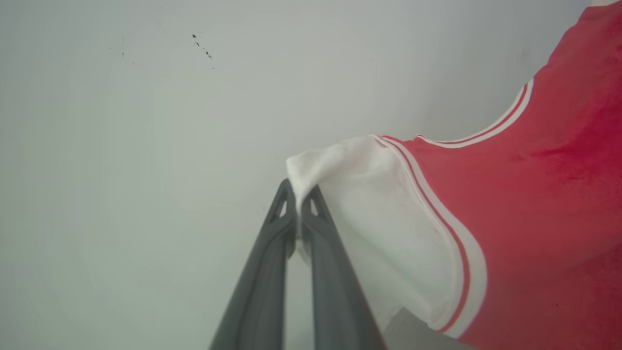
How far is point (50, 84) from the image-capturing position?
27.1 cm

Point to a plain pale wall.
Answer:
(146,146)

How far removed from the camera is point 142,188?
340 mm
